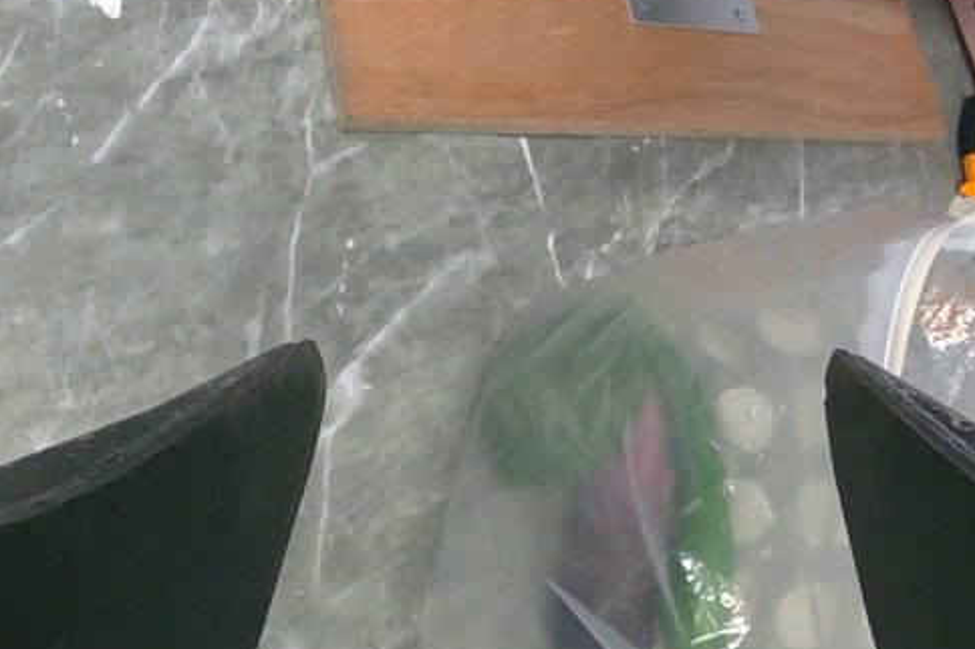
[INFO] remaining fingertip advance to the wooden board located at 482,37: 28.1 centimeters
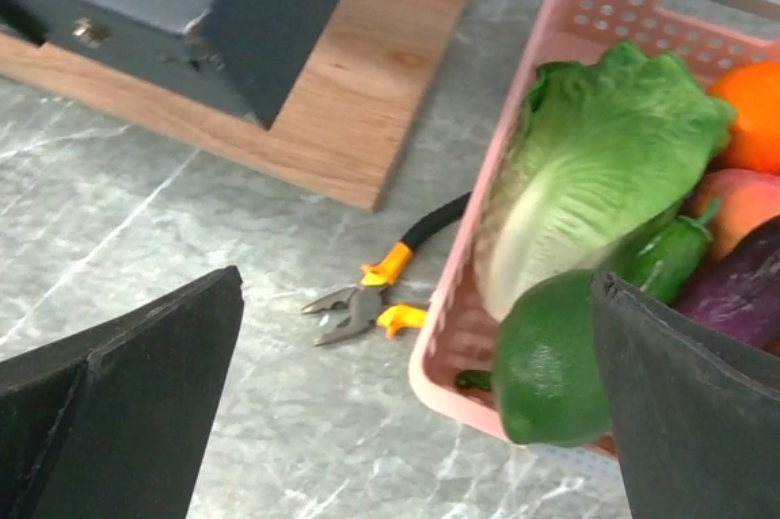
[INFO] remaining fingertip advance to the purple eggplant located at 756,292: 6.9 centimeters
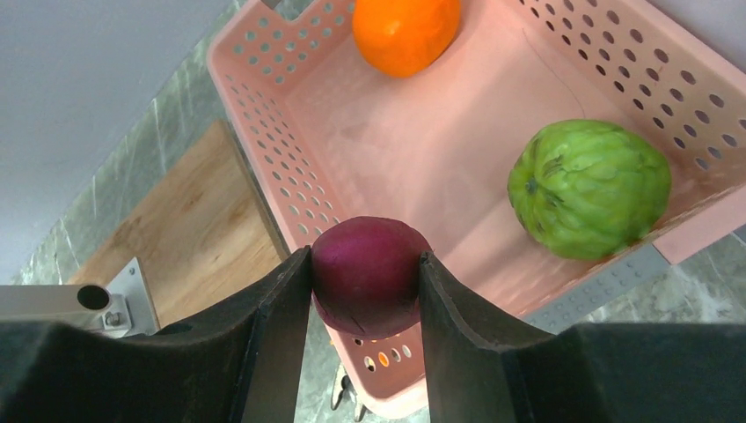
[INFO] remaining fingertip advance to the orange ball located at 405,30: 17.9 centimeters
